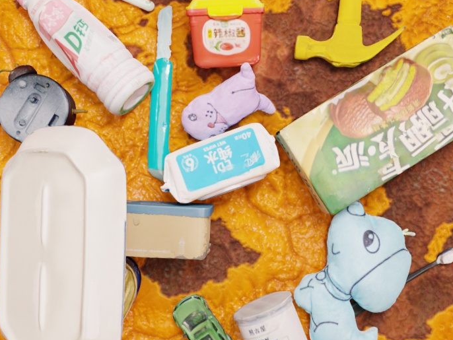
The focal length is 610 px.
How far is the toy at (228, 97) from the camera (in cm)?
71.6
